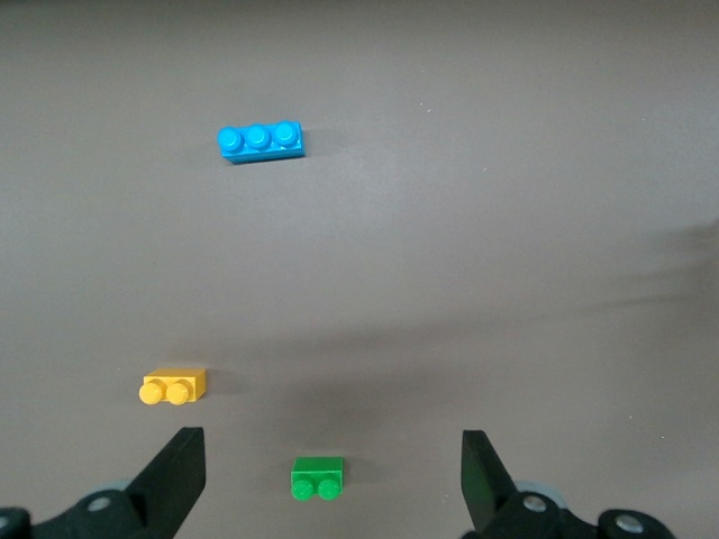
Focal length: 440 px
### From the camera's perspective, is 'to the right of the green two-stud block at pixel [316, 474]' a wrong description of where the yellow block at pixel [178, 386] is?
Yes

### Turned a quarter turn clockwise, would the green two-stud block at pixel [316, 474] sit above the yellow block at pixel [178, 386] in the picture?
No

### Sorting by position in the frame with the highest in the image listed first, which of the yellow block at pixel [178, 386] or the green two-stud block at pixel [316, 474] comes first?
The yellow block

